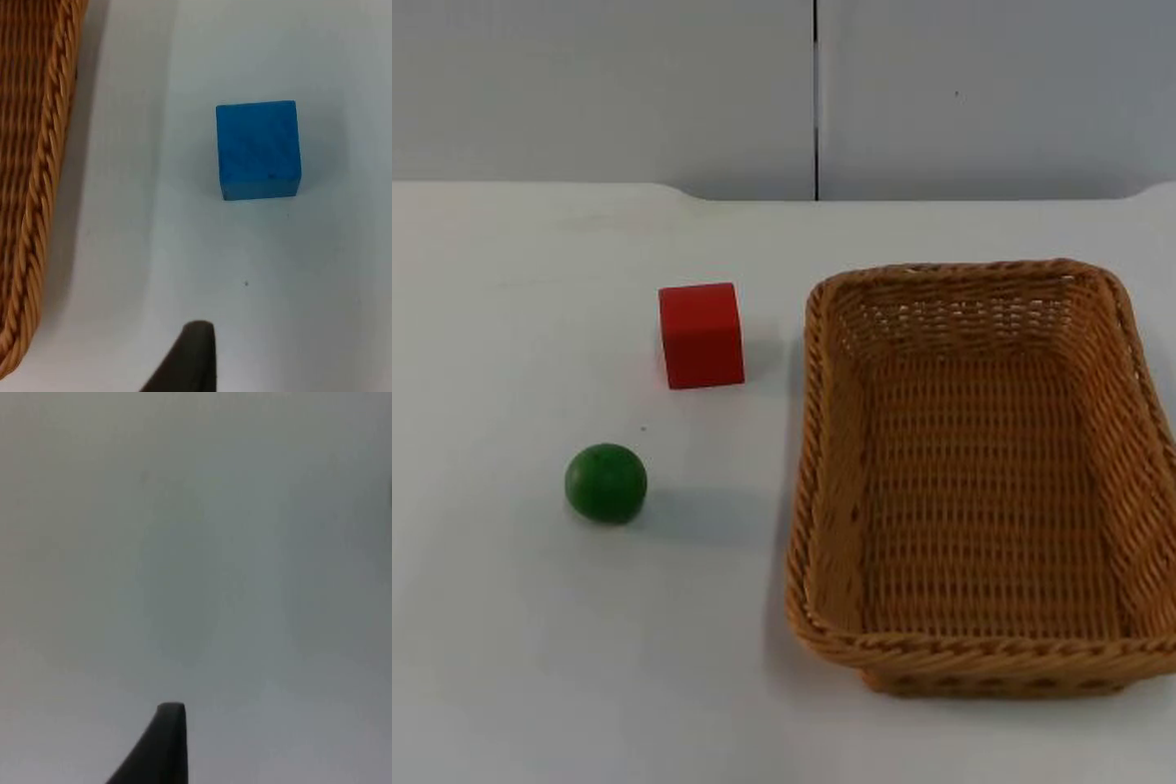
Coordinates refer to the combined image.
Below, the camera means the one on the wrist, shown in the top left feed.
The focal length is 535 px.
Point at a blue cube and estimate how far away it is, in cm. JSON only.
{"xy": [257, 149], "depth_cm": 32.1}
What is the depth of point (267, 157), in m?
0.32
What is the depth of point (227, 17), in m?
0.40
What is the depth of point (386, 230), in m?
0.36
